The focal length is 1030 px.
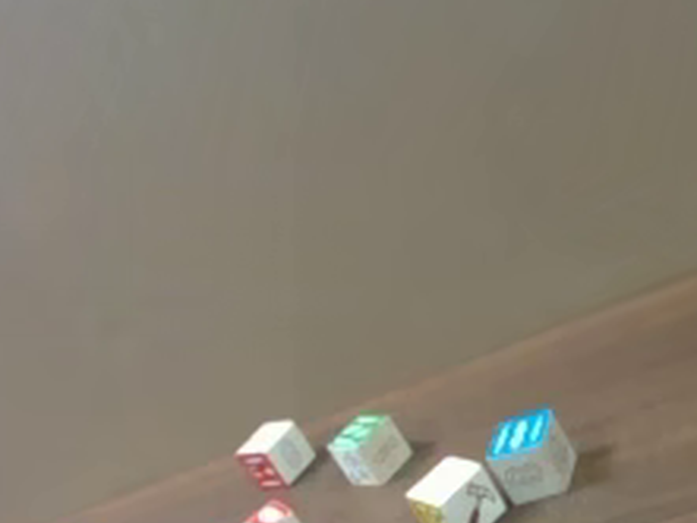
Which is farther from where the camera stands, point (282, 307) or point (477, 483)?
point (282, 307)

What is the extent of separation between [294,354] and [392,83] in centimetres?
20.2

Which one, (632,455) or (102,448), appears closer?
(632,455)

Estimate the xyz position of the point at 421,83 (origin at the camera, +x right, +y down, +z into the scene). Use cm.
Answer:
(4.5, -10.4, 60.9)

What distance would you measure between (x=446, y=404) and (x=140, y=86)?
10.52 inches

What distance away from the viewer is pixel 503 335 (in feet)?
2.160

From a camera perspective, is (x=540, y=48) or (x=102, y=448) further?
(x=102, y=448)

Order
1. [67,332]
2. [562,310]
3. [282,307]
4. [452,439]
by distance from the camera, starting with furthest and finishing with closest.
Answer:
[67,332], [282,307], [562,310], [452,439]

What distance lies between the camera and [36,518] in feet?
2.735

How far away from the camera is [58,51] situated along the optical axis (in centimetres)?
66.7

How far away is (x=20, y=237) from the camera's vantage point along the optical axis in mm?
731

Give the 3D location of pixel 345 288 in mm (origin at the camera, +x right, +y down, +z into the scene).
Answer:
(1, 18, 677)

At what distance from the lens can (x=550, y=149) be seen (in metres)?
0.602

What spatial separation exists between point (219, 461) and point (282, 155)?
9.10 inches

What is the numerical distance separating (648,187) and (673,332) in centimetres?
9.7

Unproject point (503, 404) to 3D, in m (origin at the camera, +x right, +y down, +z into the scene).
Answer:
(0.090, 0.083, 0.583)

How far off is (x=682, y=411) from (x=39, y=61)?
441 millimetres

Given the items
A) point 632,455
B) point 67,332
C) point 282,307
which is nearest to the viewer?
point 632,455

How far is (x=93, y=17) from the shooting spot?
0.652 m

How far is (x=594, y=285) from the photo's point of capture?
2.059ft

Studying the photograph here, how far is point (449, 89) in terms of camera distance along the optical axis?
0.606 meters

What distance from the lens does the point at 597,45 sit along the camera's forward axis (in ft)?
1.872

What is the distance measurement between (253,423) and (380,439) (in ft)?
0.601
